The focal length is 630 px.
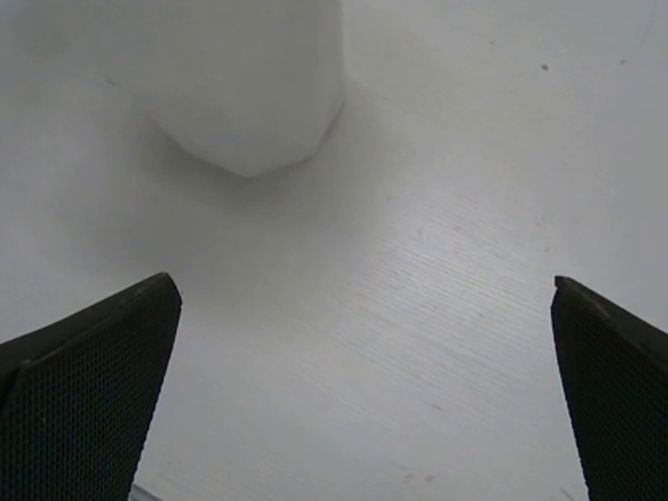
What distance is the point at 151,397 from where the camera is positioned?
141 mm

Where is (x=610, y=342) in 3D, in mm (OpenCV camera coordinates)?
(49, 16, 107)

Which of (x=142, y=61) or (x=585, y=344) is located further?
(x=142, y=61)

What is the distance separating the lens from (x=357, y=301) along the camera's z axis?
522 mm

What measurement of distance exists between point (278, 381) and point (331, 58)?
10.04 inches

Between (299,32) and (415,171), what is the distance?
194 mm

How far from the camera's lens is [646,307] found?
19.31 inches

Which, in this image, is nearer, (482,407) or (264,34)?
(264,34)

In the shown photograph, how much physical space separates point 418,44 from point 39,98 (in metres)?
0.37

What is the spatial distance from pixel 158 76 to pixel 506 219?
30.1 centimetres

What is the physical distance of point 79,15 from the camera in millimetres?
330

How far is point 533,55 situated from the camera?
575 mm

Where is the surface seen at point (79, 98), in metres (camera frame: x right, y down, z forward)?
(-0.243, -0.146, 0.617)

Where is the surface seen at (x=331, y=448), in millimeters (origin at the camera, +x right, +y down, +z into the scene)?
(-1, 151, 489)

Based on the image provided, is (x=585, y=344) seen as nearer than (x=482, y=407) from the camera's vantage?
Yes

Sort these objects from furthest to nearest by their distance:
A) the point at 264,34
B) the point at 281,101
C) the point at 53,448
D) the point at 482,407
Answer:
the point at 482,407 > the point at 281,101 > the point at 264,34 > the point at 53,448

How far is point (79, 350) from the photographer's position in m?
0.11

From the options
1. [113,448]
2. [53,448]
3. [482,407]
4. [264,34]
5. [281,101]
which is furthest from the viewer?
[482,407]

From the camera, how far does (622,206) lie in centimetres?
51.9

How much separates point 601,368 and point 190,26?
0.934 feet

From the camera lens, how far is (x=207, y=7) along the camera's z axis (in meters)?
0.32

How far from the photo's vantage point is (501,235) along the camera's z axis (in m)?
0.52

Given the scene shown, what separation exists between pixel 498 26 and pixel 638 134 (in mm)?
168
